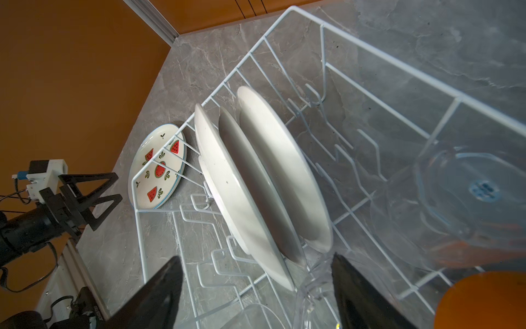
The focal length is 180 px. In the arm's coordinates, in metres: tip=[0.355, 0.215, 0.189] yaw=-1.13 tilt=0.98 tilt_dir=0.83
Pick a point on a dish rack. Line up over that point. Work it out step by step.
Dish rack: pixel (201, 201)
Spot straight below the gripper: (280, 259)
Offset right in the picture ≈ -0.216 m
Offset up in the picture ≈ 0.081 m
Picture right, in the arm's axes = (cos(yaw), sin(yaw)) = (cos(-1.13), sin(-1.13)) = (0.427, -0.904)
Picture up, in the arm's axes = (-sin(yaw), cos(yaw)) = (0.904, 0.427)
Move = offset right × picture right + offset up × picture up = -0.216 × (0.427, -0.904) + 0.081 × (0.904, 0.427) = (-0.019, 0.230) m
New position = tip + move = (0.355, 0.215) + (-0.019, 0.230) = (0.336, 0.445) m
Distance to move = √((-0.019)² + 0.230²) = 0.231 m
Lined up before moving (within 0.02 m)? 0.231 ≥ 0.02, so no
